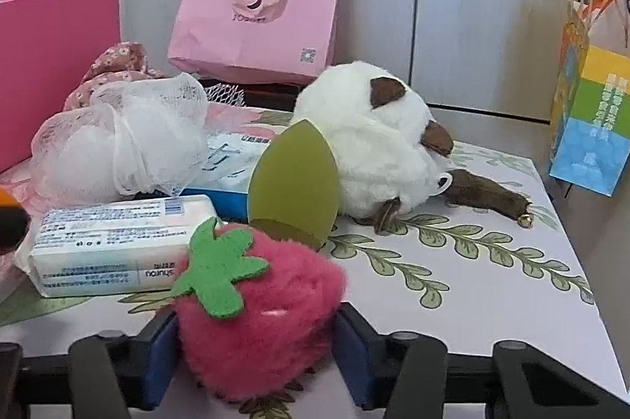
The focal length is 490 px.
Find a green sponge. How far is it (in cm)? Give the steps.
Location: (293, 184)
Endpoints: (254, 169), (340, 193)
Span in pixels = √((340 − 254)² + (193 − 169)²) = 89 px
Real span ≈ 4.0 cm
Distance from the camera = focal length × real span / span in pixels = 490 × 4.0 / 89 = 22.0 cm
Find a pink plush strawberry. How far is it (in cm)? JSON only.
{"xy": [256, 317], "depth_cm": 12.2}
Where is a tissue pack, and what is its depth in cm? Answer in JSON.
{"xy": [123, 255], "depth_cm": 18.5}
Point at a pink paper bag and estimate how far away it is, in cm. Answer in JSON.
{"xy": [256, 14], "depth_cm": 86.9}
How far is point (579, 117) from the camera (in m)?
0.517
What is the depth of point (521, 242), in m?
0.229
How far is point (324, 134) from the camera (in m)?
0.223
